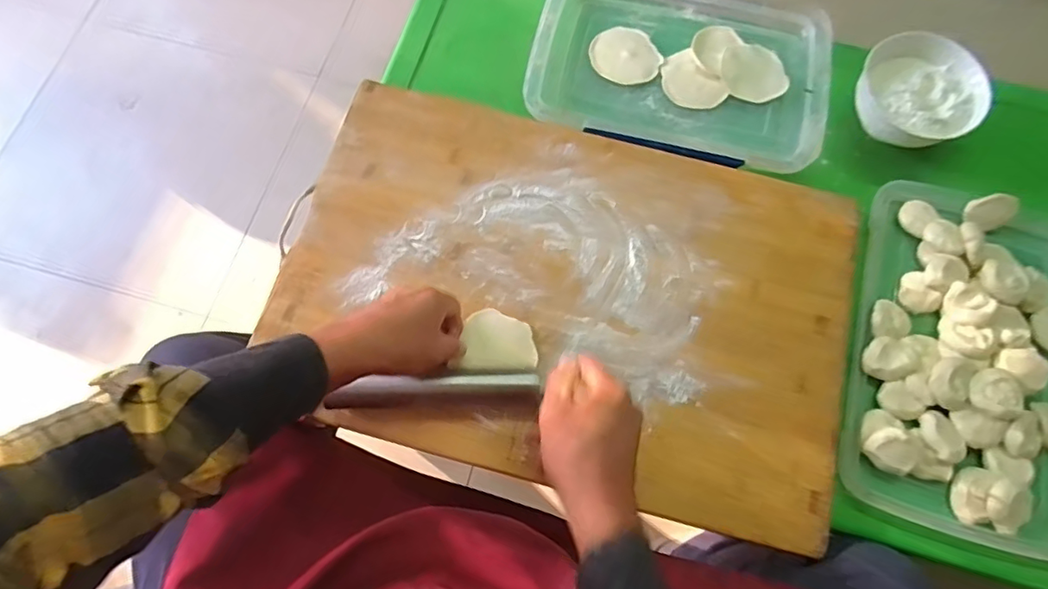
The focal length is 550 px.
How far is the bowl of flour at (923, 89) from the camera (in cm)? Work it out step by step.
Endpoints: (854, 89), (992, 89)
Real span ≈ 16.3 cm
Span in the image = 992 - 854 = 138 px
Distance = focal length * real span / span in the image = 550 * 16.3 / 138 = 65.0 cm
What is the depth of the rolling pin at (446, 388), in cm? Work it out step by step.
Endpoints: (328, 394), (541, 383)
Real span ≈ 19.7 cm
Span in the image = sqrt((541 - 328)^2 + (394 - 383)^2) = 213 px
Distance = focal length * real span / span in the image = 550 * 19.7 / 213 = 50.9 cm
